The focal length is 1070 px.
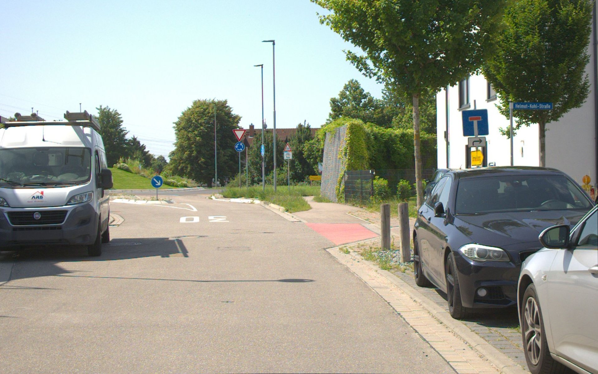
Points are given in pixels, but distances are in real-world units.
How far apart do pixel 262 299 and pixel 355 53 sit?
22.8 feet

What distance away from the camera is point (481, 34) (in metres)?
17.3

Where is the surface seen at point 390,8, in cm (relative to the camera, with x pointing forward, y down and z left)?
(1601, -260, -140)

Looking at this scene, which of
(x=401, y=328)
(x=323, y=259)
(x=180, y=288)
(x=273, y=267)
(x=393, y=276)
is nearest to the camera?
(x=401, y=328)

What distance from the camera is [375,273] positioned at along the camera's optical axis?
51.8 ft

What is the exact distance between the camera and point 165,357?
28.6ft

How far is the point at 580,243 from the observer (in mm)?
6796

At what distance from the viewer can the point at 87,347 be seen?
9118 millimetres

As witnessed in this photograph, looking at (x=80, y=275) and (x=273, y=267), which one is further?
(x=273, y=267)

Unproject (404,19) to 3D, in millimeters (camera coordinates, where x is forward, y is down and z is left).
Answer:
(16208, -2471, -1628)

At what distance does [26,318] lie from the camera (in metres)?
10.9

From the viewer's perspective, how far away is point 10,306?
11757 mm

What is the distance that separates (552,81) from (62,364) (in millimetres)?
18098

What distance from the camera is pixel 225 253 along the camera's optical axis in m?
19.4

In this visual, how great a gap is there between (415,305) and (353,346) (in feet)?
9.19

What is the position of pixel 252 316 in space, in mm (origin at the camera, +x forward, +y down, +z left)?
(11029, 1367, 459)

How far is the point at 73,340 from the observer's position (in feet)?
31.0

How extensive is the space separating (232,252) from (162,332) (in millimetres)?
9506

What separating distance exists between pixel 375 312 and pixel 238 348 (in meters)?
2.61

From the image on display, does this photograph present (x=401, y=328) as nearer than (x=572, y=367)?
No

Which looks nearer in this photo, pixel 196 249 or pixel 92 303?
pixel 92 303

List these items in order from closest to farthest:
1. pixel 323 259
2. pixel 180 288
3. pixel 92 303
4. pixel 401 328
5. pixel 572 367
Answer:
pixel 572 367 < pixel 401 328 < pixel 92 303 < pixel 180 288 < pixel 323 259

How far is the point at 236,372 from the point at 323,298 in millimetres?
4708
